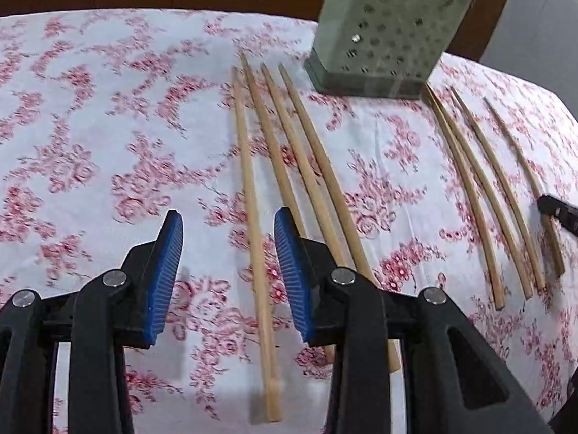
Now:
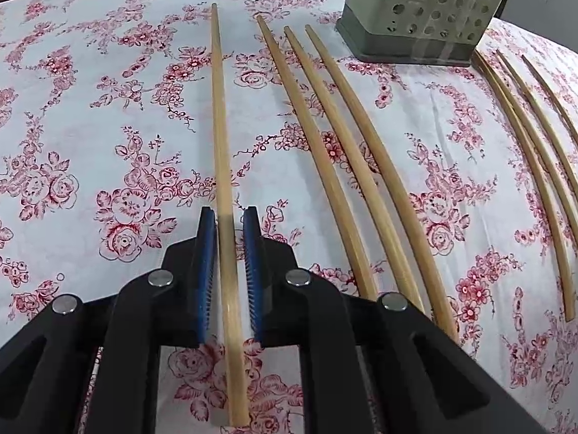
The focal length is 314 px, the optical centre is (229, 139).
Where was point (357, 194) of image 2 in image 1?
[303, 190]
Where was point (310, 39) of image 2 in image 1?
[280, 74]
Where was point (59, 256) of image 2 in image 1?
[81, 219]
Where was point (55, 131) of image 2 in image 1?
[78, 130]
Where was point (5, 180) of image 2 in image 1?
[36, 163]
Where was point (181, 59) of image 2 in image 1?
[178, 84]
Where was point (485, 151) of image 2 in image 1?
[419, 167]
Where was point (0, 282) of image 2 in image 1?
[30, 236]
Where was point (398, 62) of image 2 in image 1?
[352, 95]
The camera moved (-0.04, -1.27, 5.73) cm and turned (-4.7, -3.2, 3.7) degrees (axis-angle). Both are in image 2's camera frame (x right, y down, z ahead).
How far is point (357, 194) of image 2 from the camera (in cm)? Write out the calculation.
In image 1: (303, 190)
Lens distortion: too large to triangulate
Depth ≈ 13.6 cm
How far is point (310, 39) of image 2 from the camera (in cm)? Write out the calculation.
In image 1: (280, 74)
Lens distortion: too large to triangulate
Depth ≈ 21.5 cm
